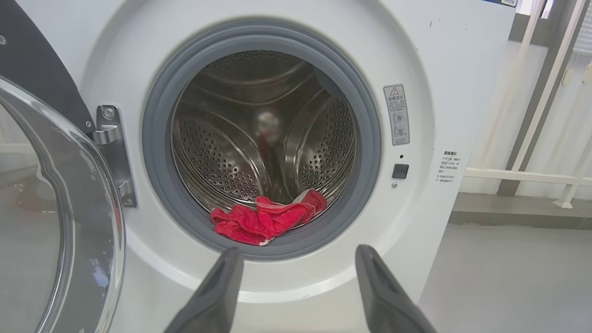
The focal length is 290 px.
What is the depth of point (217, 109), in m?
0.709
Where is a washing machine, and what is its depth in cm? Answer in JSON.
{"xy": [162, 138], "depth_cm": 38.4}
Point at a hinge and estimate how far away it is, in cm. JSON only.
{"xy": [109, 140], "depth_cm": 35.6}
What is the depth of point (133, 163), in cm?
39.4
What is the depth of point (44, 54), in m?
0.254
